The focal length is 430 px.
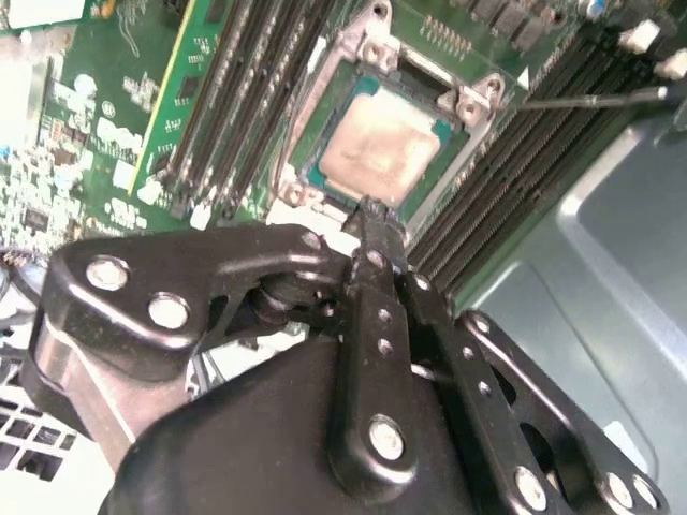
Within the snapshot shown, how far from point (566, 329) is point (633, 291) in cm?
3.0

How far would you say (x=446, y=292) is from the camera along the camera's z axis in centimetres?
23.3

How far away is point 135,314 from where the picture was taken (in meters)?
0.064

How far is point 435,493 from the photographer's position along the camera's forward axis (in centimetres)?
6.5

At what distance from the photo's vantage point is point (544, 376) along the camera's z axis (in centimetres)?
10.7

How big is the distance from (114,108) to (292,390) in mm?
167

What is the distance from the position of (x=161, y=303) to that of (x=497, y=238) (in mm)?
184

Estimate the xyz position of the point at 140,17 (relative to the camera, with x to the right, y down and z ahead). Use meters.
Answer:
(-0.078, -0.092, 0.162)

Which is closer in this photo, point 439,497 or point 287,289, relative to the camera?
point 439,497

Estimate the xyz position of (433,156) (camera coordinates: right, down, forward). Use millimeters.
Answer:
(40, -44, 187)

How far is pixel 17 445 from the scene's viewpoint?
21.6cm

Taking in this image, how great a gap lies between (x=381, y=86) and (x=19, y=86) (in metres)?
0.143

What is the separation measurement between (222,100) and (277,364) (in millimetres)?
138

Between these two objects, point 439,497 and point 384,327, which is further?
point 384,327

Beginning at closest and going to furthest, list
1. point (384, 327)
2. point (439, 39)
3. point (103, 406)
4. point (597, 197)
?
point (103, 406) < point (384, 327) < point (439, 39) < point (597, 197)

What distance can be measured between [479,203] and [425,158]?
0.039 metres

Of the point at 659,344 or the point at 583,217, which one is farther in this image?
the point at 583,217

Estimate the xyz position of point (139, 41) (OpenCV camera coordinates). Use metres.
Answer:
(-0.080, -0.085, 0.167)

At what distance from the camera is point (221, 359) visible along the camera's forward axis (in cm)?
28.3

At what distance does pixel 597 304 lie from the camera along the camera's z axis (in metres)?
0.166

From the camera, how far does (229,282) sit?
0.292 feet

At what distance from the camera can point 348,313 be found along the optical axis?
0.093 meters

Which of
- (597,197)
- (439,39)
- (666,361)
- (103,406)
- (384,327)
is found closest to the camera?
(103,406)
